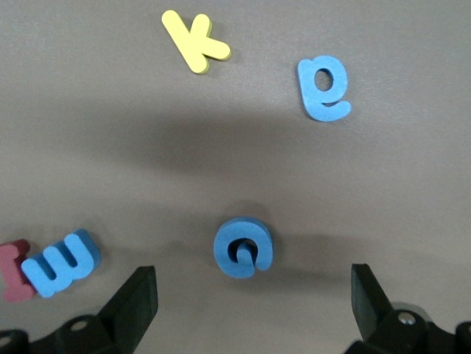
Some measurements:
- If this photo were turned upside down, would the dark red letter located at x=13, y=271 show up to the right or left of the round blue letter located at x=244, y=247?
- right
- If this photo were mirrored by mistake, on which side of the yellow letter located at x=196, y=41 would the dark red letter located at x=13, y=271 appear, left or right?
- right
